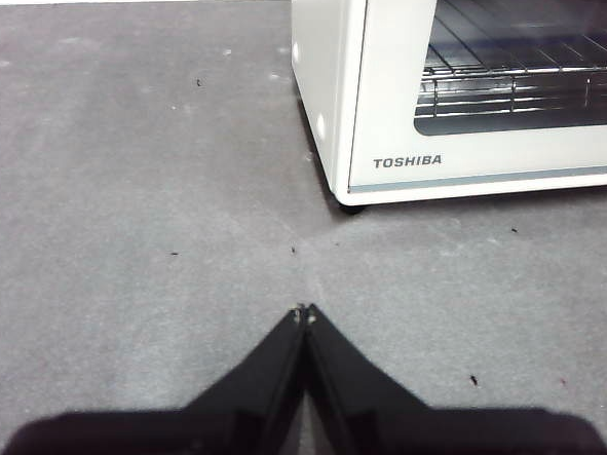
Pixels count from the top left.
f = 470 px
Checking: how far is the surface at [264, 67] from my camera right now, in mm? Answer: 494 mm
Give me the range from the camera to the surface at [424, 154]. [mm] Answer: 267 mm
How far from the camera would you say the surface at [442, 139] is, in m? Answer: 0.262 m
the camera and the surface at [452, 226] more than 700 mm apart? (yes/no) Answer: no
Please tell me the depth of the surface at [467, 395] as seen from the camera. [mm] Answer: 219 mm
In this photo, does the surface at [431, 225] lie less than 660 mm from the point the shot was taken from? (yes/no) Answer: yes
